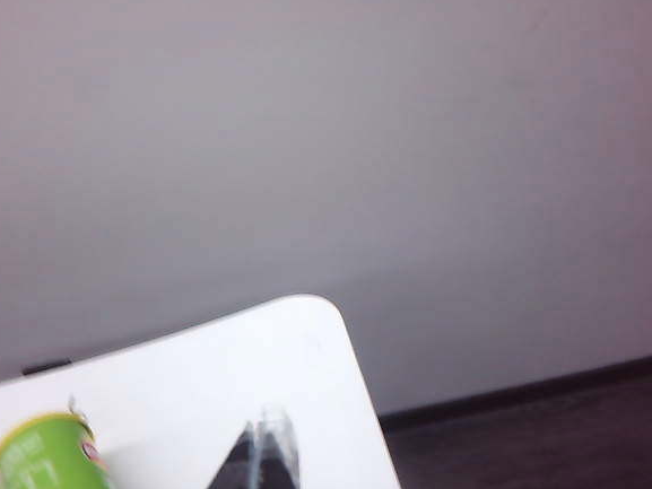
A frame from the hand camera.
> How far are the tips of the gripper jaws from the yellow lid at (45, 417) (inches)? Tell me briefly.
My estimate: 13.1 inches.
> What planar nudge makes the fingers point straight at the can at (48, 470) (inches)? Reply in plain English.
6.0 inches to the left and 8.4 inches down to line up with the can at (48, 470).
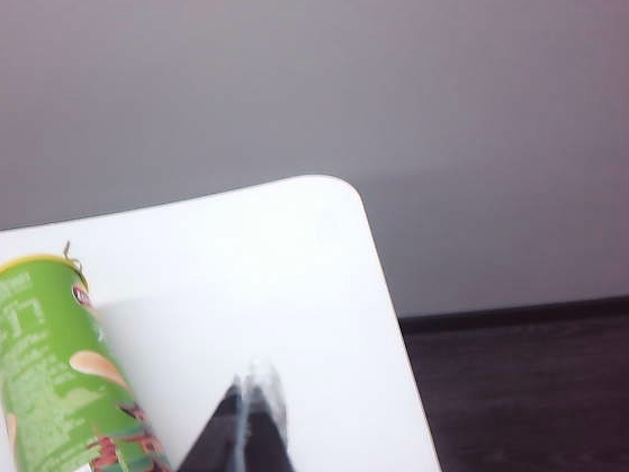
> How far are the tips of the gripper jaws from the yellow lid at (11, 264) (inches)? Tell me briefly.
My estimate: 11.5 inches.
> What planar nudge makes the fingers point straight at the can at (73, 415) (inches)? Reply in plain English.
3.7 inches to the left and 5.3 inches down to line up with the can at (73, 415).
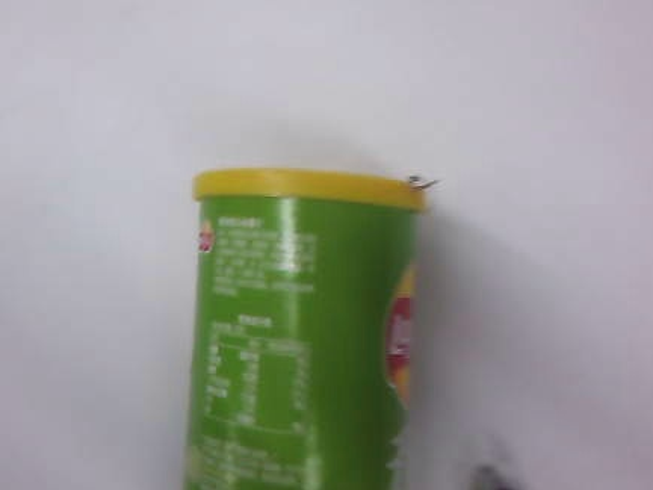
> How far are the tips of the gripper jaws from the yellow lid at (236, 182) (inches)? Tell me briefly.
My estimate: 4.2 inches.
